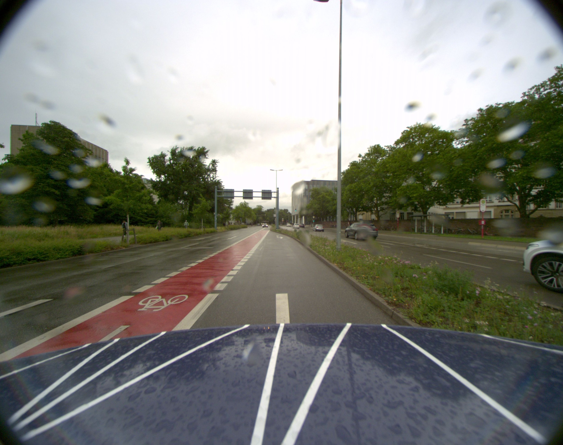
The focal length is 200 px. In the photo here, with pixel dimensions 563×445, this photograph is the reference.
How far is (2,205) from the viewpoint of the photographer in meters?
20.5

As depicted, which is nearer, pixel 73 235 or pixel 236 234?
pixel 73 235

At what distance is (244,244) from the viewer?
1541cm

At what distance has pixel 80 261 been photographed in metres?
9.46

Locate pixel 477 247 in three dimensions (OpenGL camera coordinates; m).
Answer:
(14.48, -1.71, -14.70)

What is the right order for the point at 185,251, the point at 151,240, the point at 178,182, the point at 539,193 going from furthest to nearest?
the point at 178,182 → the point at 539,193 → the point at 151,240 → the point at 185,251

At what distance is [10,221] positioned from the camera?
21144 millimetres

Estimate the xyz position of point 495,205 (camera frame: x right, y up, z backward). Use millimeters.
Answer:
(50702, 4486, -47059)

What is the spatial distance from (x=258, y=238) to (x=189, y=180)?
88.6 ft

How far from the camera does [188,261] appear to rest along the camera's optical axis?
9.07m

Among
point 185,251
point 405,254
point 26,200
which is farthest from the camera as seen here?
point 26,200

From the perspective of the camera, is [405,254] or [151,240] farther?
[151,240]

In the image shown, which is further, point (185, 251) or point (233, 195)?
point (233, 195)

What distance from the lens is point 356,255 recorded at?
826 centimetres

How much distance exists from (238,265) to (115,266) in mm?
5273

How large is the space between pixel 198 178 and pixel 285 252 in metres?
36.6

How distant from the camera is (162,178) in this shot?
37953 millimetres

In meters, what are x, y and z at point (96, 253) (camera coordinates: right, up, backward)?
(-9.97, -1.55, -10.62)

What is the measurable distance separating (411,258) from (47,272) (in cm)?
1573

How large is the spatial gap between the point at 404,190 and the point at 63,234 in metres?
38.6

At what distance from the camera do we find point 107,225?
27.8 metres

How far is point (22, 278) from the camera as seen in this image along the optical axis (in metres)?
7.46

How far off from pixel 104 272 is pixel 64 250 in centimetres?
400
